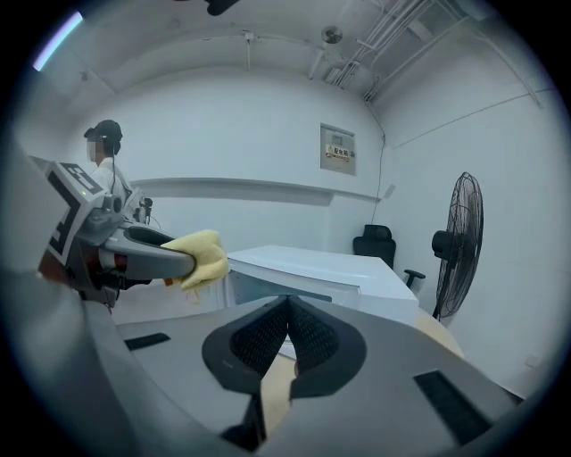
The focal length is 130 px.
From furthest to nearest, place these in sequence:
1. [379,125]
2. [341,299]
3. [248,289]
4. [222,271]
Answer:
1. [379,125]
2. [248,289]
3. [341,299]
4. [222,271]

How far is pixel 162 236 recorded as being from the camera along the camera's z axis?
15.1cm

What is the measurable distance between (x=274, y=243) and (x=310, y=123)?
1.265m

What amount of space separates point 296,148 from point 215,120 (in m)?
0.811

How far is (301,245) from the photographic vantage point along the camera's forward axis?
4.429 ft

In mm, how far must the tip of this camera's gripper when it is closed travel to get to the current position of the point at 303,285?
149

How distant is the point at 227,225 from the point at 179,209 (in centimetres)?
49.8

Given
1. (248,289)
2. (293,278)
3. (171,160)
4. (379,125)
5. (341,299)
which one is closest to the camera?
(341,299)

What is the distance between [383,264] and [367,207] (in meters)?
1.278

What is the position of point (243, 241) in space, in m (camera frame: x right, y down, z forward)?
(-0.421, 0.120, 1.229)

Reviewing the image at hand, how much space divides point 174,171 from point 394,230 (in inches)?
89.19

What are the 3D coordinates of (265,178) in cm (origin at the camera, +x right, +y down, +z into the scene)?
(-19.1, -43.4, 110.3)

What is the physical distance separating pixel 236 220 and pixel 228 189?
0.291 m

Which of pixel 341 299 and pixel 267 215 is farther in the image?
pixel 267 215

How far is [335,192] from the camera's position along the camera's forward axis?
1.308 meters

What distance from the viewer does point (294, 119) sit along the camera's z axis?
1.114 meters

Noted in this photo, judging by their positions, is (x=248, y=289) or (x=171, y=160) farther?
(x=171, y=160)

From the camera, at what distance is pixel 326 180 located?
122.6 centimetres

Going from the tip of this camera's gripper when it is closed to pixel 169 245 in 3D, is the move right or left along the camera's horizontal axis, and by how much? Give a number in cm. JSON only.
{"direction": "left", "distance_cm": 13.8}

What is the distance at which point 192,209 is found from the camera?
3.599ft

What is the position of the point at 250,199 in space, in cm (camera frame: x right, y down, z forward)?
(-34.8, -27.2, 120.8)

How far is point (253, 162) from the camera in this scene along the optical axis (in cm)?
107.1

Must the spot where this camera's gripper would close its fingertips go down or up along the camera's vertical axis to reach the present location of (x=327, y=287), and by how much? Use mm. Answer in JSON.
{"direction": "down", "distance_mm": 51}

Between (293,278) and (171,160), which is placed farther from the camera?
(171,160)

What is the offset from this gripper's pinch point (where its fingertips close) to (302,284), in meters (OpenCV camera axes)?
(0.034, 0.052, 0.135)

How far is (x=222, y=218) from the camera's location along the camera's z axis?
116.9 centimetres

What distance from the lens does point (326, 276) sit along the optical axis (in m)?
0.241
